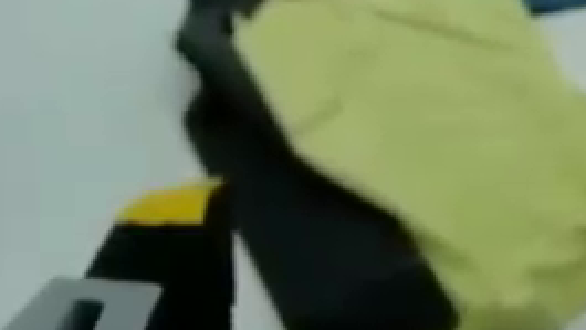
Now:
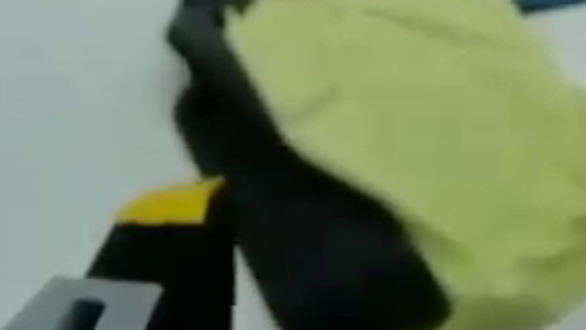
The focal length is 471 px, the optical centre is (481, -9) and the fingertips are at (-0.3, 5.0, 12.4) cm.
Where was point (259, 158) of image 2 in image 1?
[267, 165]
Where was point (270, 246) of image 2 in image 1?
[279, 254]
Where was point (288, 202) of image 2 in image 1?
[295, 209]
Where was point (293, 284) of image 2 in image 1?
[301, 293]
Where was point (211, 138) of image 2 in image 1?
[223, 147]
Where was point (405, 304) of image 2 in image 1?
[413, 313]
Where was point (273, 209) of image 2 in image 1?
[280, 216]
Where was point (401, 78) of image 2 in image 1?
[410, 84]
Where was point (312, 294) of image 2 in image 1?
[320, 303]
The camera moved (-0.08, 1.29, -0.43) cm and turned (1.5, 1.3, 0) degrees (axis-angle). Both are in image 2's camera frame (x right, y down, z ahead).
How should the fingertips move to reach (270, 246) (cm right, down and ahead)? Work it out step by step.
Match in image 1: (279, 254)
Lens distortion: too large to triangulate
Depth by eye: about 21.7 cm
Right of the camera: about -11.9 cm
Down from the camera: about 14.4 cm
From the fingertips = (right, down, depth) - fingertips = (-11.9, 14.4, 21.7) - (-0.3, 5.0, 12.4) = (-11.6, 9.4, 9.3) cm
Is that point where the fingertips would close? no
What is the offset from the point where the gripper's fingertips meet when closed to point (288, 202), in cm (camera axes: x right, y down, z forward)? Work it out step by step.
Match in image 1: (295, 209)
Lens distortion: too large to triangulate
Depth by eye: about 24.6 cm
Right of the camera: about -11.6 cm
Down from the camera: about 12.7 cm
From the fingertips = (right, down, depth) - fingertips = (-11.6, 12.7, 24.6) - (-0.3, 5.0, 12.4) = (-11.3, 7.7, 12.2) cm
Is that point where the fingertips would close? no
